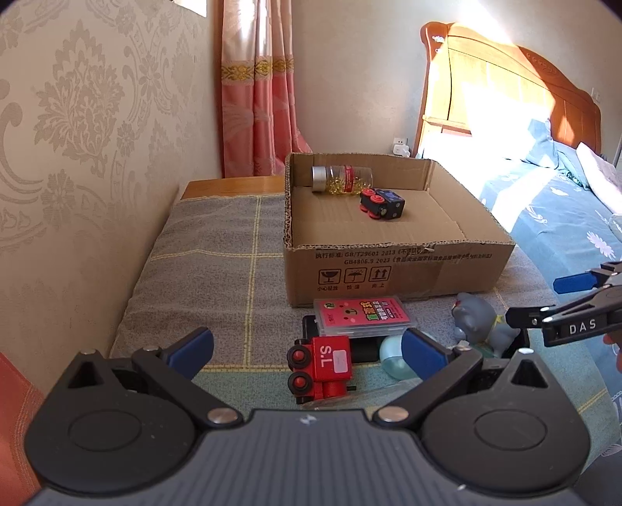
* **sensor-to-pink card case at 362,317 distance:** 25.3 centimetres
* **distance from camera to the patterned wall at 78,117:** 17.7 centimetres
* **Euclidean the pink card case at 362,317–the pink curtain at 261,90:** 78.5 centimetres
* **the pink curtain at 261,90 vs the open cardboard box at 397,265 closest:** The open cardboard box
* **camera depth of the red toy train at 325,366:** 21.1 centimetres
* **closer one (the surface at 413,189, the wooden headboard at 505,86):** The surface at 413,189
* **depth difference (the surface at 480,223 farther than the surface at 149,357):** 24.7 centimetres
